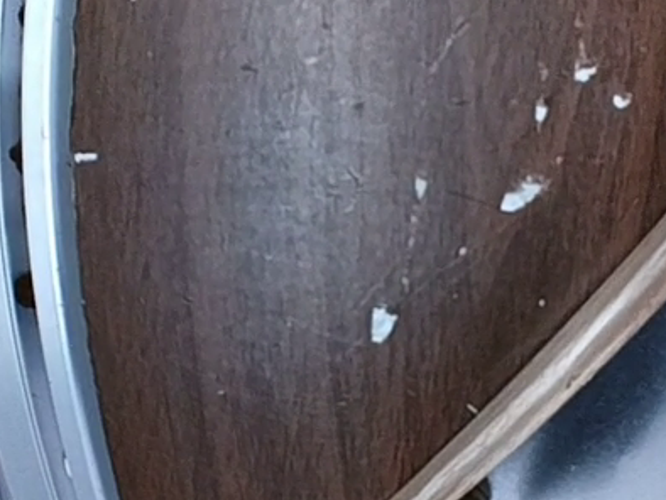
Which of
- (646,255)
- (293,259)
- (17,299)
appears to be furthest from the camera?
(17,299)

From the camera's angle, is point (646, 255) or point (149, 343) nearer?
point (646, 255)

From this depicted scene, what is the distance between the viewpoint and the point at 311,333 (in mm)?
104

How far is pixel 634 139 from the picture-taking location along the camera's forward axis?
8.1 cm

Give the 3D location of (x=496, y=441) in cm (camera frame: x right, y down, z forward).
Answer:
(2.6, 3.1, 8.5)

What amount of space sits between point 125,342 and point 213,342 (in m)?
0.022

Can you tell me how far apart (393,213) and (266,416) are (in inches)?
1.91

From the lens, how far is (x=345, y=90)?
93mm

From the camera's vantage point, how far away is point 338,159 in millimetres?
96

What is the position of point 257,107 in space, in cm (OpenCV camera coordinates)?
(-1.3, -2.5, 9.8)

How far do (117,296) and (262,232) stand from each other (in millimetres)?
38

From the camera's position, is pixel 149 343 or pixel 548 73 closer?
pixel 548 73

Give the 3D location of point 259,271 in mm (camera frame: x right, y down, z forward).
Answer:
(-13, 4, 104)

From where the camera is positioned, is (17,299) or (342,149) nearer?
(342,149)

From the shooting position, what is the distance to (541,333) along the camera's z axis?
9.2 cm

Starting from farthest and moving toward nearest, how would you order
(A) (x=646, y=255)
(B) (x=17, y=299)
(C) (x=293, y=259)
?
(B) (x=17, y=299)
(C) (x=293, y=259)
(A) (x=646, y=255)

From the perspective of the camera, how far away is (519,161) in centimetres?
8.7

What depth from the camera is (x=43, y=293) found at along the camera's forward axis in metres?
0.121

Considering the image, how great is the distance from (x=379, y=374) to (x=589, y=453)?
41 millimetres

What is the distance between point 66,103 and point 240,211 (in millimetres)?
47

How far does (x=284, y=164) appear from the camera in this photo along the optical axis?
0.323 ft

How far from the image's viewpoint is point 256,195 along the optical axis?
10.1 cm
